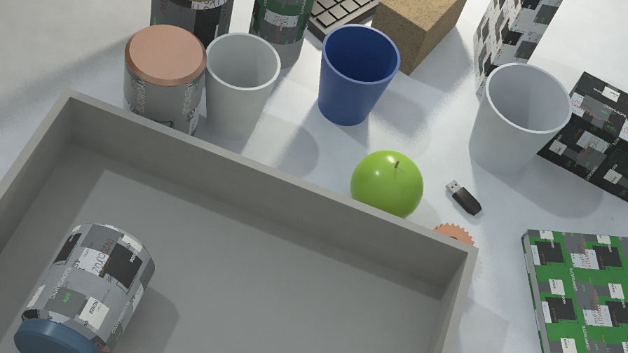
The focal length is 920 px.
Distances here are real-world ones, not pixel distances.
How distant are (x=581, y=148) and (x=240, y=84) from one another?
36.1 centimetres

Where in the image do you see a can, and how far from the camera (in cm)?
[165, 76], 81.4 cm

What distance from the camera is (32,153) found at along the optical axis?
2.577ft

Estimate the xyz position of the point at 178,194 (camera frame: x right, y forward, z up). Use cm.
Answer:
(-12.9, 87.4, -1.7)

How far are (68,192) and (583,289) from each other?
1.634 ft

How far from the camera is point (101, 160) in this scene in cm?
87.9

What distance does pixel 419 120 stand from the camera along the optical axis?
99.0 centimetres

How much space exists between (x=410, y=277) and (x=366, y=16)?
1.103 ft

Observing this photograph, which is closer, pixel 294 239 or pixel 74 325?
pixel 74 325

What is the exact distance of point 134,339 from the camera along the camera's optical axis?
78.3cm

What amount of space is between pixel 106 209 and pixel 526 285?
0.409 meters

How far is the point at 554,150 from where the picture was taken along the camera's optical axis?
3.210ft

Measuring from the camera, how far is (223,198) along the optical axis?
87.2cm

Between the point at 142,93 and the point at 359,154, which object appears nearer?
the point at 142,93

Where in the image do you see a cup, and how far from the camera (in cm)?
[356,62], 96.9 cm

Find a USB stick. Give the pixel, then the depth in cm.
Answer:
(464, 198), 93.1 cm

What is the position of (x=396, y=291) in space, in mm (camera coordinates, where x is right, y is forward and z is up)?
(77, 860, -108)

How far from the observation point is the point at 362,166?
2.866 ft

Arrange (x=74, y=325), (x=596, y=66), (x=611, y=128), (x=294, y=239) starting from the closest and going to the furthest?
(x=74, y=325) → (x=294, y=239) → (x=611, y=128) → (x=596, y=66)

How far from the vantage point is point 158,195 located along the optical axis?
869 millimetres
